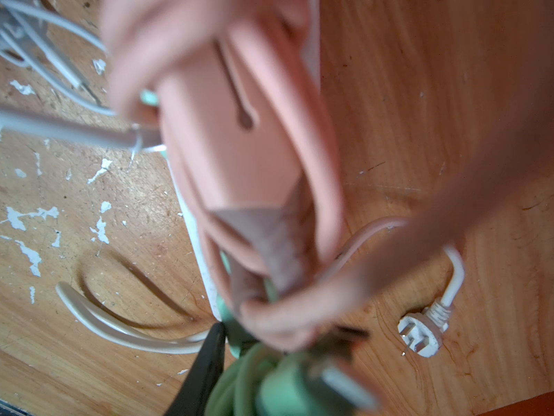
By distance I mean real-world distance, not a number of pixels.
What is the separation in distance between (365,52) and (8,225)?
25.0 centimetres

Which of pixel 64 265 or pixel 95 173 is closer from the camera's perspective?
pixel 95 173

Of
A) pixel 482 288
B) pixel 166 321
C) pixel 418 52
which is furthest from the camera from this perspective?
pixel 482 288

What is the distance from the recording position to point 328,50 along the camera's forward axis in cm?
12.5

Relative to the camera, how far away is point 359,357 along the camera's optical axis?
0.254 metres

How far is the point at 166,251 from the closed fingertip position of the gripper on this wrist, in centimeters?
10.4

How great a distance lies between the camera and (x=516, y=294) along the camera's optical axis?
234 millimetres

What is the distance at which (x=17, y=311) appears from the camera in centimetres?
17.6

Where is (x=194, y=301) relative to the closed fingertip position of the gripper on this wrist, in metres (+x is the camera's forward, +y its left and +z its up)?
(0.098, 0.060, -0.026)

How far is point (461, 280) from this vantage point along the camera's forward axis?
20.6cm

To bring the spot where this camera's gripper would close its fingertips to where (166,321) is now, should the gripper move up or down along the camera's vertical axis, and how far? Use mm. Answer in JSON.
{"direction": "down", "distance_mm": 46}

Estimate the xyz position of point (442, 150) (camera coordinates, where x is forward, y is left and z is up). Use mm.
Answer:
(160, -105, 34)

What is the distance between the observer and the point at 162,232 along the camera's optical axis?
0.161 meters

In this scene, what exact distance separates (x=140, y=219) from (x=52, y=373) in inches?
8.00

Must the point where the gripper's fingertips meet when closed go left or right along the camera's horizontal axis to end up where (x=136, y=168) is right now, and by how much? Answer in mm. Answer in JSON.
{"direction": "left", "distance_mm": 78}

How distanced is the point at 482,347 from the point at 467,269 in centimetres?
11.4

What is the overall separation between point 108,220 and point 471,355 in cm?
36.9

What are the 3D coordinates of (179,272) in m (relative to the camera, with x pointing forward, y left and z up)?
(0.178, 0.077, -0.048)

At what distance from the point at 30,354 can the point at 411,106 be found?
365mm

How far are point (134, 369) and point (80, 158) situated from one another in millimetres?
204

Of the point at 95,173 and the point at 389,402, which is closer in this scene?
the point at 95,173

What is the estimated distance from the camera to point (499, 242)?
0.666ft

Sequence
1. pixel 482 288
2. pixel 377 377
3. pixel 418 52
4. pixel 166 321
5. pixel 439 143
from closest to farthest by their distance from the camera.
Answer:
1. pixel 418 52
2. pixel 439 143
3. pixel 166 321
4. pixel 482 288
5. pixel 377 377

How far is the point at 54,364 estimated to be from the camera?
0.684ft

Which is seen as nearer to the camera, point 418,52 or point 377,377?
point 418,52

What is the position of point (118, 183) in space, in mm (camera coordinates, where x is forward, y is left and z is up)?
(141, 103, 15)

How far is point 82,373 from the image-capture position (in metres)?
0.219
